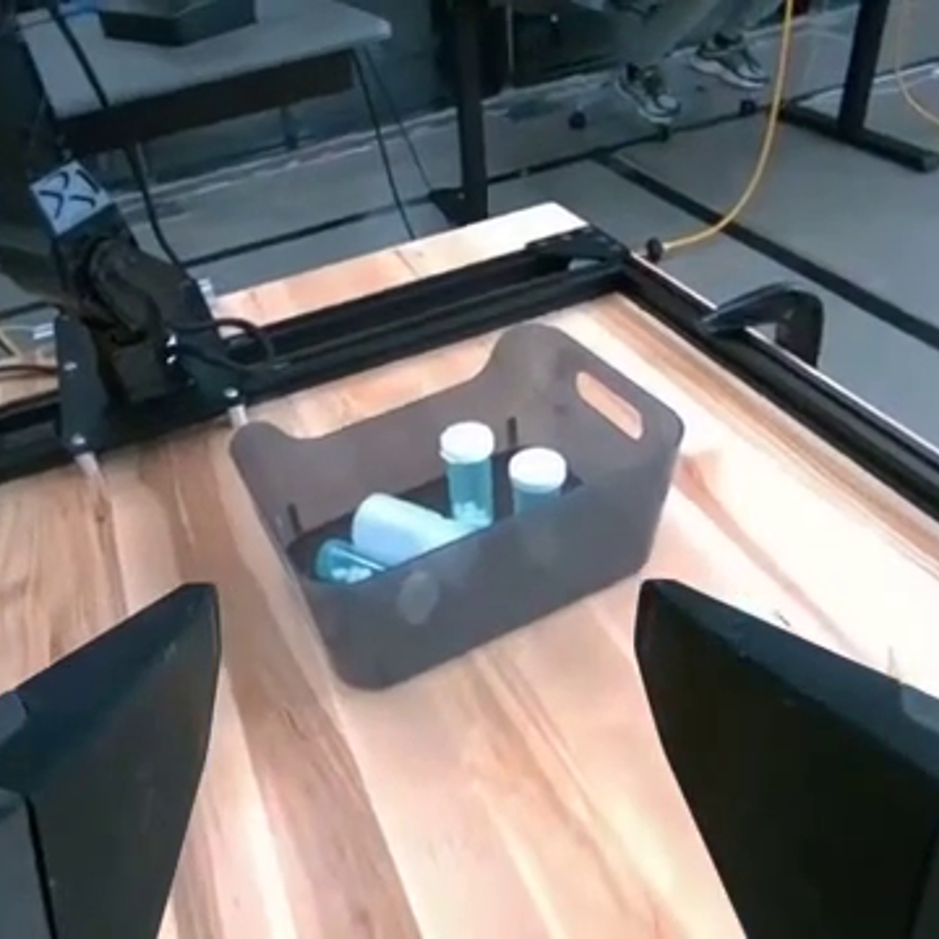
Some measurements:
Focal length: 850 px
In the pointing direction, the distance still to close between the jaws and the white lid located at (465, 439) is 31.1 cm.
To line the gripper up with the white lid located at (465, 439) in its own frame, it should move 4.1 cm to the right and 8.1 cm down.
